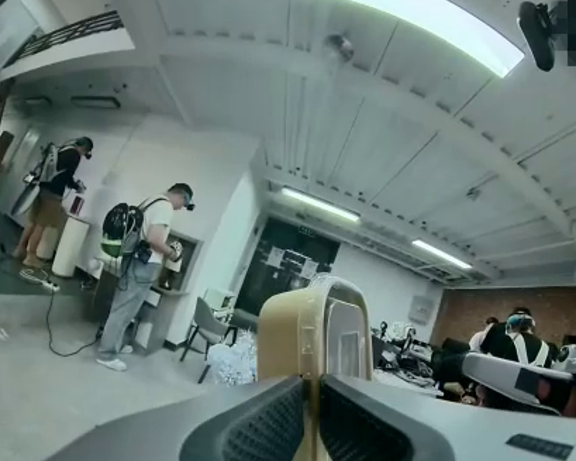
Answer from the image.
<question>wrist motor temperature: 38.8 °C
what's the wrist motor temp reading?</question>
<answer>38.8 °C</answer>
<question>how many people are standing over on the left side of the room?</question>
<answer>Two people are standing on the left side.</answer>
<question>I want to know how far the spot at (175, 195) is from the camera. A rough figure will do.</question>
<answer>2.0 m</answer>
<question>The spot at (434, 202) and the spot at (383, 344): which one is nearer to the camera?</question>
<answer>the spot at (383, 344)</answer>
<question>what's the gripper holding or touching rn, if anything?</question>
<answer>a tan, rounded case-like object with a clear front</answer>
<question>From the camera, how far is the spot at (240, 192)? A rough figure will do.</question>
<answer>3.0 m</answer>
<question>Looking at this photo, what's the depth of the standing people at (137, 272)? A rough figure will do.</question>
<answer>1.6 m</answer>
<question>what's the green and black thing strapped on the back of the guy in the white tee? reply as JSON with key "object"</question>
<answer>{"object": "backpack"}</answer>
